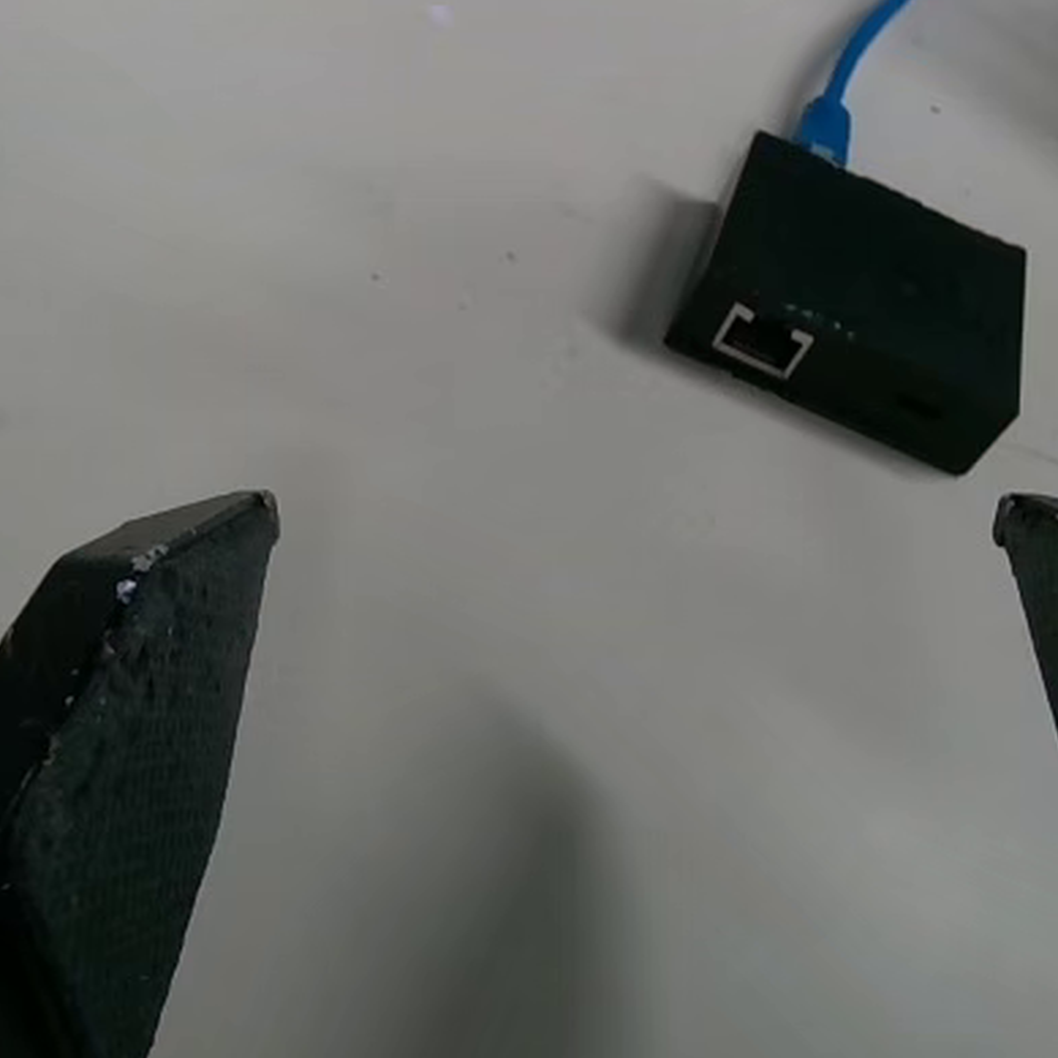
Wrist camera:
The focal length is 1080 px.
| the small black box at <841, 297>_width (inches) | 2.1 |
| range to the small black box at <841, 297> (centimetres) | 16.7 |
